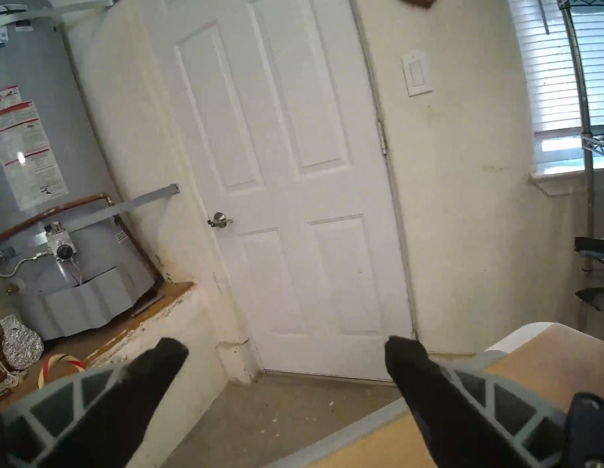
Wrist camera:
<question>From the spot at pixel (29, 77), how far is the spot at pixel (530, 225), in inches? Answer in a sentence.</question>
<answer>The real-world distance between the spot at pixel (29, 77) and the spot at pixel (530, 225) is approximately 72.4 in.</answer>
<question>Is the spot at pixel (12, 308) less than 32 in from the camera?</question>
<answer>no</answer>
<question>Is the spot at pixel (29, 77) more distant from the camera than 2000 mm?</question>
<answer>no</answer>
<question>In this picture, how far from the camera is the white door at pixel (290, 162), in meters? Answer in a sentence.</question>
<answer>The white door at pixel (290, 162) has a depth from the camera of 1.220 m.</answer>
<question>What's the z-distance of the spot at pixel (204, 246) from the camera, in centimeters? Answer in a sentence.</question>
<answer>Along the camera's viewing axis, the spot at pixel (204, 246) is 149.9 cm out.</answer>
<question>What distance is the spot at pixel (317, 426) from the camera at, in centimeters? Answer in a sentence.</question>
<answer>The z-distance from the camera to the spot at pixel (317, 426) is 128.1 cm.</answer>
